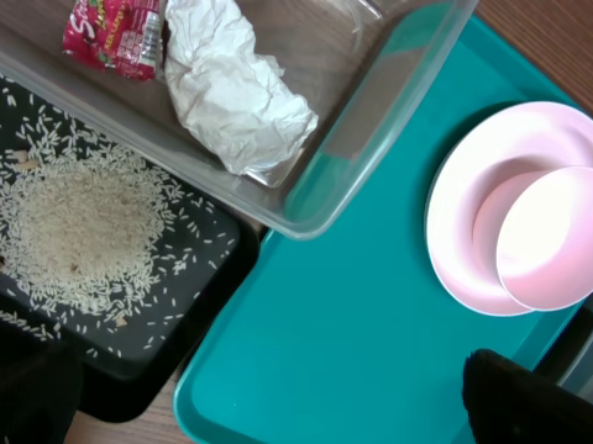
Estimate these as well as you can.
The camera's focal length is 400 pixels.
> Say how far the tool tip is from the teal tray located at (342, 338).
Around 11.1 inches to the teal tray.
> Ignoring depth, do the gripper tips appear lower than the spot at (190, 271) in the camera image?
Yes.
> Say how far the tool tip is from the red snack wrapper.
Around 9.8 inches to the red snack wrapper.
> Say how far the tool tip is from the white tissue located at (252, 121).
Around 7.5 inches to the white tissue.
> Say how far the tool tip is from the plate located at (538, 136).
Around 13.7 inches to the plate located at (538, 136).
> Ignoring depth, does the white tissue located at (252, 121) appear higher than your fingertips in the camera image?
Yes.
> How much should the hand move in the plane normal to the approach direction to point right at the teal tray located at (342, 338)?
Shift 2.4 inches to the right and 7.1 inches down.
